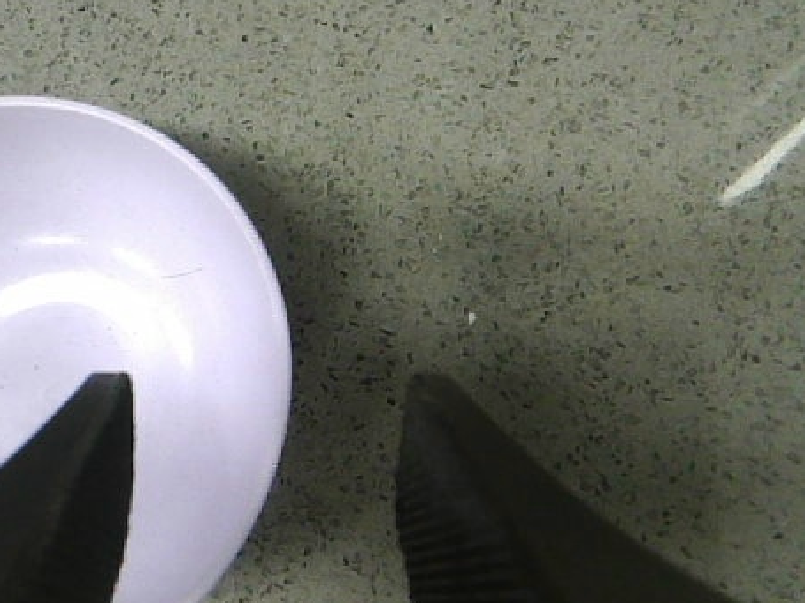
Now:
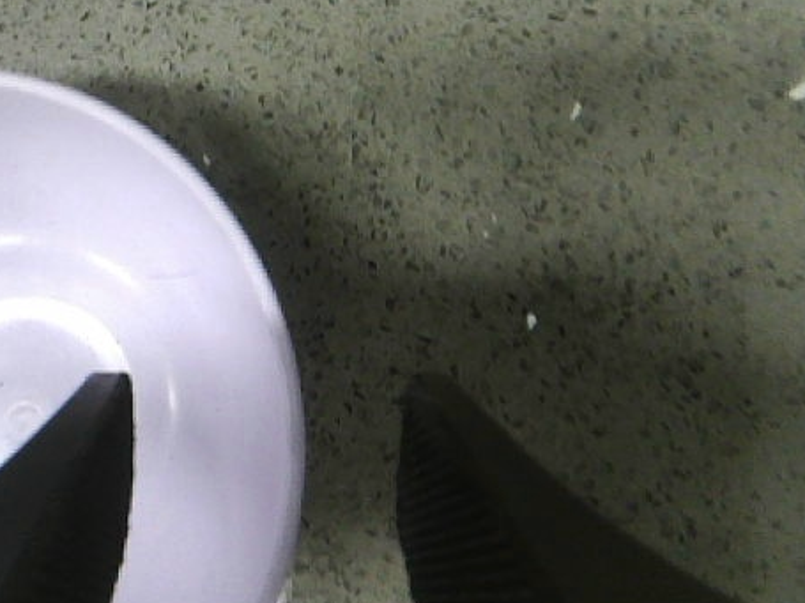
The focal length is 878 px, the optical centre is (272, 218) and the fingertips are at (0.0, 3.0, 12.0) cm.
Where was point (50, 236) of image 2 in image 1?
[87, 240]
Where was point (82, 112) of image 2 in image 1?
[128, 130]
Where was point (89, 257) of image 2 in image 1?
[118, 260]
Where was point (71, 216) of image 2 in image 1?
[107, 223]
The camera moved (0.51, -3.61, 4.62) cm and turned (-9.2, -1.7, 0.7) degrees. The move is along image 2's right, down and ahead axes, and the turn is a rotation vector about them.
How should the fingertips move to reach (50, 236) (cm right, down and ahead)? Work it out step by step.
Match in image 1: (87, 240)
Lens distortion: small
Without the rotation = (87, 240) rotated by (9.2, 1.7, -0.7) degrees = (112, 101)
Disparity in y = 101 - 236 = -135 px
Pixels from centre = 101 - 218 = -117 px
Depth = (focal length × move down - pixels from centre × move ahead) / disparity = (878 × (-3.61) - (-117) × 4.62) / (-135) = (-3169.58 - (-540.54)) / (-135) = -2629.04 / (-135) = 19.5 cm
Right of the camera = (x - centre x) × depth / focal length = (50 - 272) × 19.5 / 878 = -4.9 cm
Down from the camera = (y - centre y) × depth / focal length = (236 - 218) × 19.5 / 878 = 0.4 cm
From the fingertips = (right, down, depth) - fingertips = (-4.9, 0.4, 19.5) - (0.0, 3.0, 12.0) = (-4.9, -2.6, 7.5) cm
Would the fingertips close on that exact spot? no
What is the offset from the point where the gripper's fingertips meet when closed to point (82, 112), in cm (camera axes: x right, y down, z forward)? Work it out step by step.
Match in image 1: (128, 130)
Lens distortion: small
Without the rotation = (128, 130) rotated by (9.2, 1.7, -0.7) degrees = (149, -14)
Disparity in y = -14 - 112 = -126 px
Pixels from centre = -14 - 218 = -232 px
Depth = (focal length × move down - pixels from centre × move ahead) / disparity = (878 × (-3.61) - (-232) × 4.62) / (-126) = (-3169.58 - (-1071.84)) / (-126) = -2097.74 / (-126) = 16.6 cm
Right of the camera = (x - centre x) × depth / focal length = (82 - 272) × 16.6 / 878 = -3.6 cm
Down from the camera = (y - centre y) × depth / focal length = (112 - 218) × 16.6 / 878 = -2.0 cm
From the fingertips = (right, down, depth) - fingertips = (-3.6, -2.0, 16.6) - (0.0, 3.0, 12.0) = (-3.6, -5.0, 4.6) cm
Would the fingertips close on that exact spot? no
